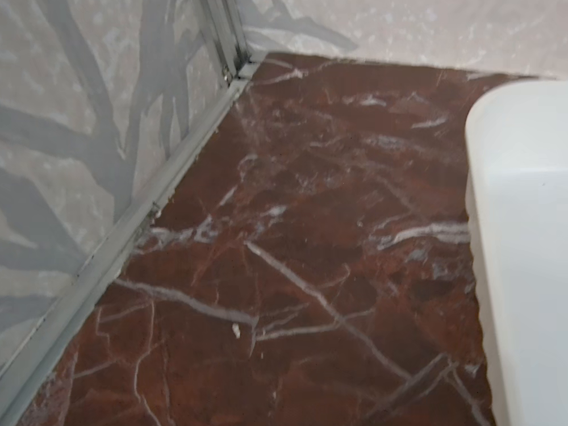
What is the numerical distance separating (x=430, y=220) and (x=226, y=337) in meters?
0.15

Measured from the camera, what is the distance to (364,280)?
0.24 meters

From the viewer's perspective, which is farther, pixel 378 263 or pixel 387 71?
pixel 387 71

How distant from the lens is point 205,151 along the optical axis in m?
0.35

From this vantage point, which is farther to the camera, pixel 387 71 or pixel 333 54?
pixel 333 54

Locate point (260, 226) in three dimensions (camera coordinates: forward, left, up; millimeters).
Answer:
(284, 15, -10)

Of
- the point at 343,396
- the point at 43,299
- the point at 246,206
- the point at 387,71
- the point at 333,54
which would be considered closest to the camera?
the point at 343,396

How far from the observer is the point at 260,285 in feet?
0.83

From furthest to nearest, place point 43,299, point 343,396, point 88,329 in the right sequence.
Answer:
point 43,299, point 88,329, point 343,396

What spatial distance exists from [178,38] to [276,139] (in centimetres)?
16.7

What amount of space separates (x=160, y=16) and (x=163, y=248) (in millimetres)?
229

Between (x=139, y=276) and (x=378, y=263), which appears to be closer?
(x=378, y=263)

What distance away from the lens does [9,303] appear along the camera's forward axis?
314 mm

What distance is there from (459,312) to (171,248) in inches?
7.87

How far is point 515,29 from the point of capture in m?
0.34

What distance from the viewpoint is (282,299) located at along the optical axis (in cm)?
24.3

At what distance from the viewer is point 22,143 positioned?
0.31 meters

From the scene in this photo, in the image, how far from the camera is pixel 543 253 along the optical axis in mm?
215

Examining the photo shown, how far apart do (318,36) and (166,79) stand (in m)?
0.16

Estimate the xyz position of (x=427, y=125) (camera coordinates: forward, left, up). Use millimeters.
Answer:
(317, -123, 69)

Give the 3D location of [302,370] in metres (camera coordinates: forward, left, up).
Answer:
(0.210, -0.011, -0.083)

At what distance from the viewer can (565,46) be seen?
0.33m

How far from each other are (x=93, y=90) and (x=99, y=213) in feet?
0.31
